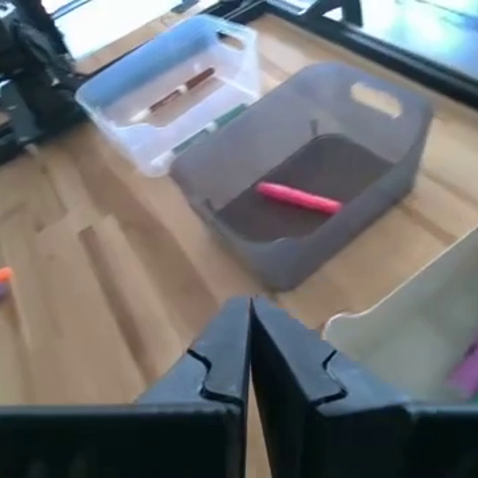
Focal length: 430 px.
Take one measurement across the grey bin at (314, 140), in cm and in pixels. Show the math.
Physical size ≈ 15.3 cm
Opposite edges: (262, 98), (368, 224)
Apparent size = √((368 - 262)² + (224 - 98)²) = 165 px
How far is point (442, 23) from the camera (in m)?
2.034
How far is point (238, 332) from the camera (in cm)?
8.3
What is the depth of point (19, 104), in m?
0.664
